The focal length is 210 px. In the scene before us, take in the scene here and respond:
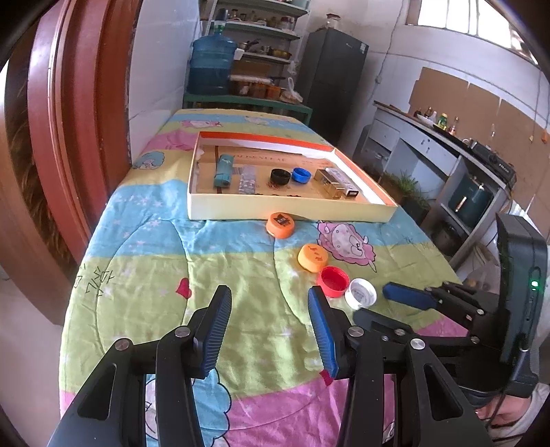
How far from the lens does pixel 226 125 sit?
0.528 metres

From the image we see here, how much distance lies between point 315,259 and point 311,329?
6.9 cm

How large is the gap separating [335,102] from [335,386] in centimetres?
259.6

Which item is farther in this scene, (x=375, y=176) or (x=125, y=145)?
(x=375, y=176)

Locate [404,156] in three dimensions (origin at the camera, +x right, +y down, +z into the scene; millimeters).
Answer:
(1037, -615, 1327)

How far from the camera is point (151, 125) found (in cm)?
38.3

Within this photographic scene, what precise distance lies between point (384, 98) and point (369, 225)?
2.375 meters

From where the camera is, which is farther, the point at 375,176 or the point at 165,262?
the point at 375,176

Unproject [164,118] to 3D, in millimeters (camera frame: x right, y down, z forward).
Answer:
(-315, -344, 499)

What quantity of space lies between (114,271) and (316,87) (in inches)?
95.60

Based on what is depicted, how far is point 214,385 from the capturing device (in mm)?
110

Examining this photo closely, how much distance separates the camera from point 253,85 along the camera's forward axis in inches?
42.54

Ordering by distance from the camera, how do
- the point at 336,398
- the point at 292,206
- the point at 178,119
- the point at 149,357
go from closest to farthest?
the point at 149,357
the point at 336,398
the point at 292,206
the point at 178,119

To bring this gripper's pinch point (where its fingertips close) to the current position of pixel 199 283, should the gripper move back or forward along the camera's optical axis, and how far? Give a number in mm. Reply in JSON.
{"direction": "forward", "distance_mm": 37}

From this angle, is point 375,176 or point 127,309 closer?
point 127,309

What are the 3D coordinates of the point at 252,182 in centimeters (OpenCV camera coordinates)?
(-2.4, -6.8, 26.3)

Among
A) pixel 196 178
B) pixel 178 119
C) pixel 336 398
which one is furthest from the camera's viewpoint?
pixel 178 119

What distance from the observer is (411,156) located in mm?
1337

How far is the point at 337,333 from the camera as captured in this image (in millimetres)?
78

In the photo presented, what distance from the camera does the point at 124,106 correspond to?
0.701 ft

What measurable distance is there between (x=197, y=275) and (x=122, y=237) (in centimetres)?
9.5

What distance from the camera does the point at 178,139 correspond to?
1.275 feet

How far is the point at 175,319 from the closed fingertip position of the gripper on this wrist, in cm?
7.7

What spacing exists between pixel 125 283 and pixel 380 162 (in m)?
1.865

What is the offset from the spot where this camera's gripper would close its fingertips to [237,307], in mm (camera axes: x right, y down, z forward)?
(-26, 22, 29)

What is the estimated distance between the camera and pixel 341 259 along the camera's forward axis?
22.7 cm

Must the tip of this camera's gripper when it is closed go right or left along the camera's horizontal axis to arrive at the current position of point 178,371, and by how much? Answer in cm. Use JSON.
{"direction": "left", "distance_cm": 3.0}
